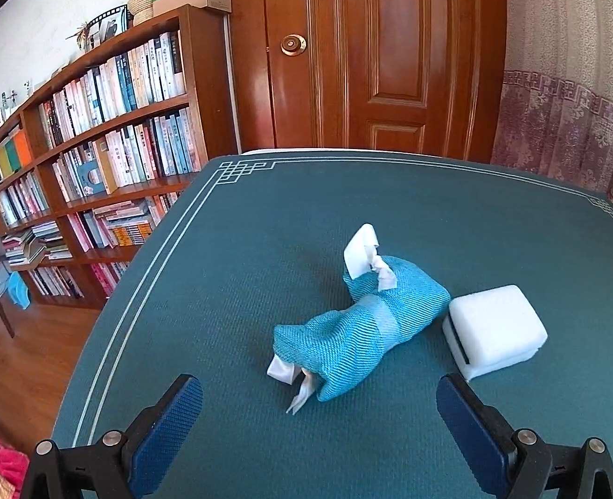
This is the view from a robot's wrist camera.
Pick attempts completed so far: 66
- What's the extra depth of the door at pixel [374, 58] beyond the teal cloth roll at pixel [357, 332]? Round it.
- around 57cm
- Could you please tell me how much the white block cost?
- I can't tell its price from a photo.
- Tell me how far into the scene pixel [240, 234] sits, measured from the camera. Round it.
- around 26cm
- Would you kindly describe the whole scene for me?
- The view is of an indoor room, looking across a dark green surface with pale decorative lines near its edge. A blue textured bundle and a white block sit on it, with two dark gripper jaws reaching in from the bottom. Behind are a wooden bookcase full of books, a brown panelled door and a patterned curtain.
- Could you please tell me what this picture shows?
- A blue bundle with white ends and a white block rest on a dark green tabletop, with gripper jaws in the foreground and a bookcase and wooden door behind.
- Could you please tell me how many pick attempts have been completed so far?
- So far, 66 pick attempts have been completed.
